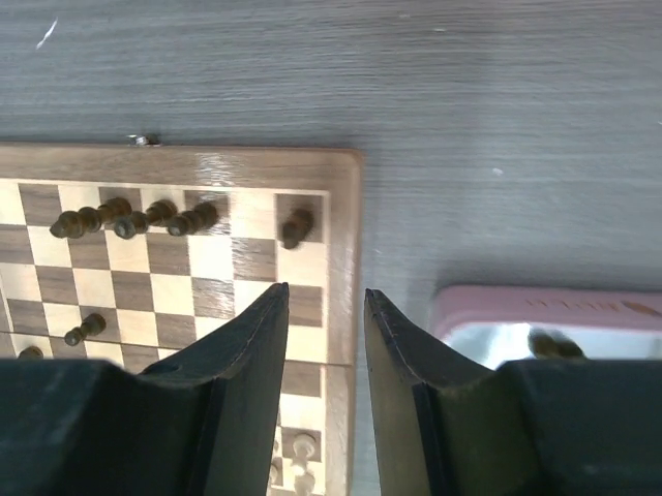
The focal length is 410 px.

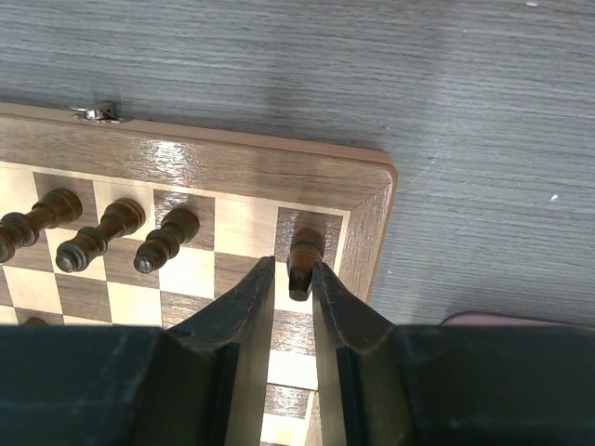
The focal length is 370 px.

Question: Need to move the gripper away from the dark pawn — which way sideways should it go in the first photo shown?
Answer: right

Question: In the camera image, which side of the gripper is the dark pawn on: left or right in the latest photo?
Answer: left

